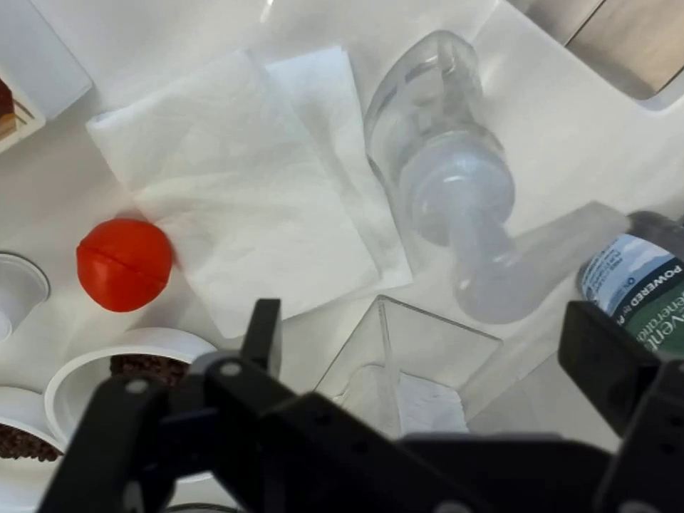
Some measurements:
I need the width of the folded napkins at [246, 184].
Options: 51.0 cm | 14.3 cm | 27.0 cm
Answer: 14.3 cm
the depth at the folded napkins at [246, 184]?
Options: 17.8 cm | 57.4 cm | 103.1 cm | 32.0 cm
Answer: 32.0 cm
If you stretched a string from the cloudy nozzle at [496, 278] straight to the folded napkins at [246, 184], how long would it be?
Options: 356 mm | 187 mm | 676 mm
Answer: 187 mm
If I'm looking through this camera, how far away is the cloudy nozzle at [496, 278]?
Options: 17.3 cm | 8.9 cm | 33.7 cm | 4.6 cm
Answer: 17.3 cm
